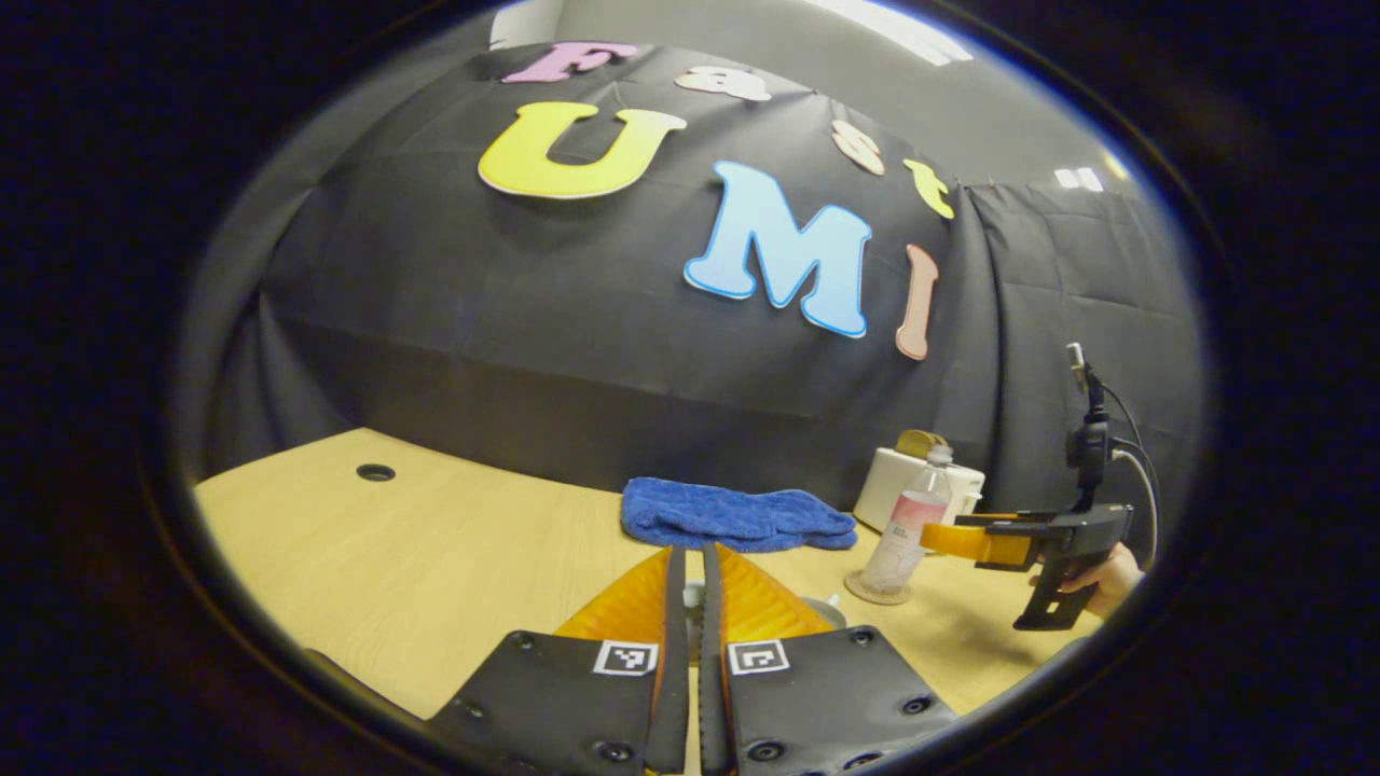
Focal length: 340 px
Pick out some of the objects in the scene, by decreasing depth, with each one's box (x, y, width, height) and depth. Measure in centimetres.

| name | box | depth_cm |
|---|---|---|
| letter a | [684, 161, 187, 177] | 54.1 |
| blue towel | [622, 477, 235, 75] | 39.5 |
| clear plastic bottle | [858, 445, 94, 155] | 28.7 |

